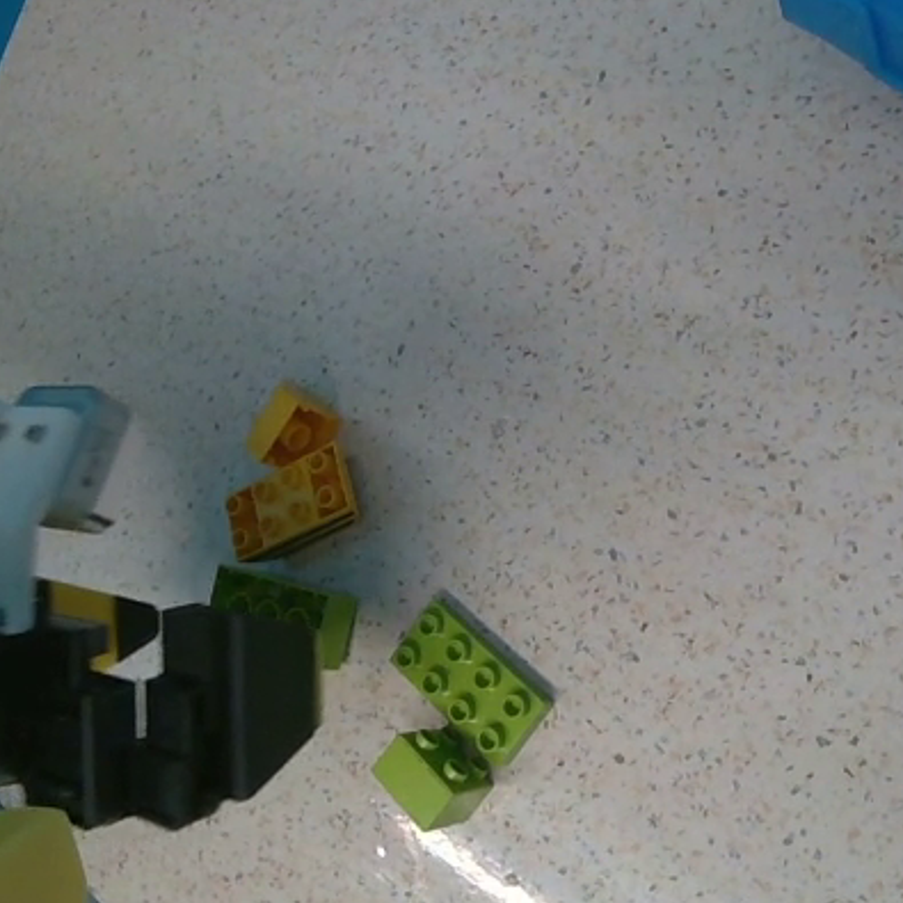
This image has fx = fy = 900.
[request] To avoid crossing, the arm entering from the image's right edge should take which object, the green brick at x=490, y=705 or the orange lego at x=302, y=504?
[reply] the green brick
[request] To drag the green lego at x=241, y=590 away from the centre of the photo, which way should it be pulled, right or left?
[reply] left
[request] Viewing this photo on a small screen that starts at the top and scrolls down, which of the orange lego at x=302, y=504 or the green brick at x=490, y=705 comes into view last?
[reply] the green brick
[request] Should I tell a person facing the camera to turn to their left from the green lego at x=241, y=590 to find the green brick at x=490, y=705?
[reply] yes
